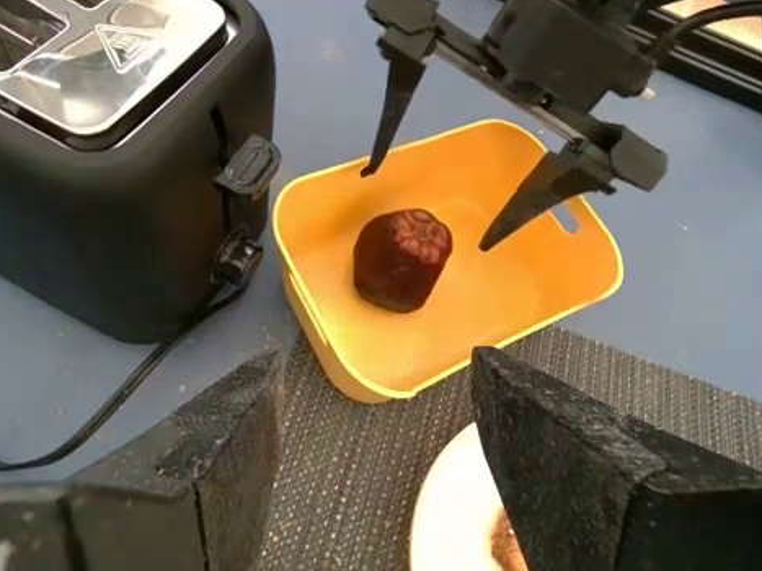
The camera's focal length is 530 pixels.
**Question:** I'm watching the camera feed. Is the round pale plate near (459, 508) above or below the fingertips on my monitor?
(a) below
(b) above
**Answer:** a

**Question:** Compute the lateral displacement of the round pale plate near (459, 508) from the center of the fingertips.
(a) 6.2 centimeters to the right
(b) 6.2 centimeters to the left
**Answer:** a

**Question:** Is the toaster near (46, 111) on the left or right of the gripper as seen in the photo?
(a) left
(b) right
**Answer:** a

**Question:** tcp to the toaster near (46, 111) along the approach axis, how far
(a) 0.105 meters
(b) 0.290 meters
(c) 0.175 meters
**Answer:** a

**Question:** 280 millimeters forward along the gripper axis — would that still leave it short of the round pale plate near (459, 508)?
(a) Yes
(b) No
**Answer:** b

